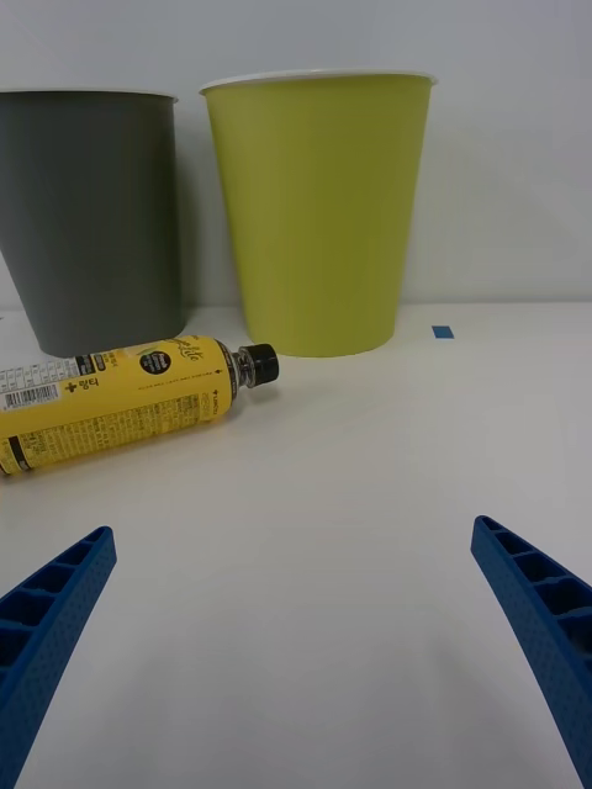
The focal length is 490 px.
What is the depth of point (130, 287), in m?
0.473
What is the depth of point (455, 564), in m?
0.235
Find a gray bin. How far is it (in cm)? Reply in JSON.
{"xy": [89, 231], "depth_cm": 43.1}
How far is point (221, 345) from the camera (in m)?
0.347
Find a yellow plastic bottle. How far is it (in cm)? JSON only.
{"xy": [54, 409], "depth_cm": 29.1}
